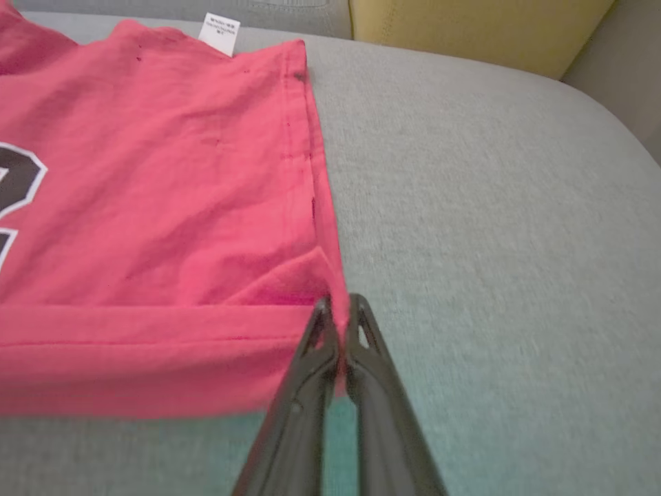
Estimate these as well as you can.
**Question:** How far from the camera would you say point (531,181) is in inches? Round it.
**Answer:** 10 in.

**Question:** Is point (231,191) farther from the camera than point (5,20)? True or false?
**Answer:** False.

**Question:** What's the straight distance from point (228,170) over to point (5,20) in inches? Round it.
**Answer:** 7 in.

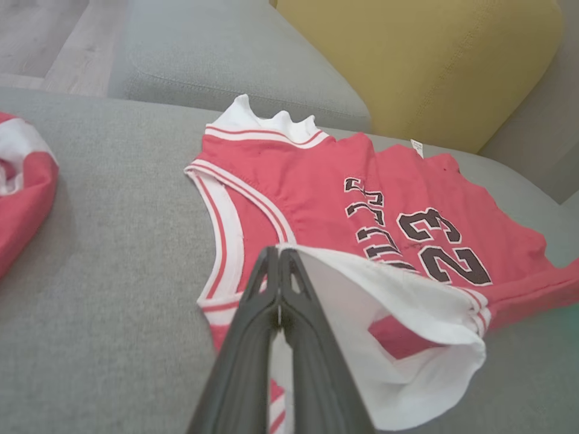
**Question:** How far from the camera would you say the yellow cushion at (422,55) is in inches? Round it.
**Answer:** 25 in.

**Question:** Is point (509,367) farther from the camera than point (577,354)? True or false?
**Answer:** False.

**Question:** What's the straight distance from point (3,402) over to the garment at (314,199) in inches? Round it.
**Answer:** 10 in.

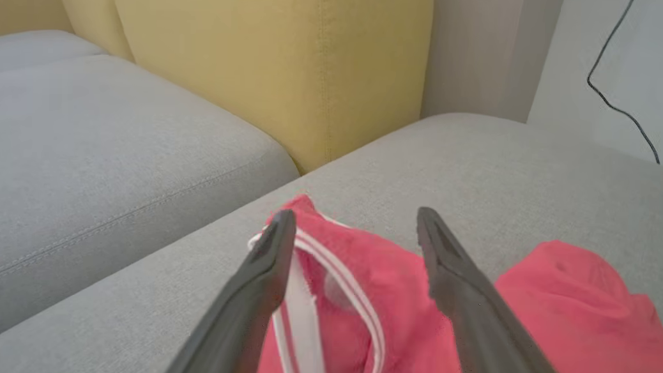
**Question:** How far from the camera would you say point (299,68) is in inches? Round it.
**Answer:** 20 in.

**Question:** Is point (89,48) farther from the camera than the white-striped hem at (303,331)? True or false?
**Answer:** True.

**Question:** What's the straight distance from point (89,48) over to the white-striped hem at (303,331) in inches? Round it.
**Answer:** 66 in.

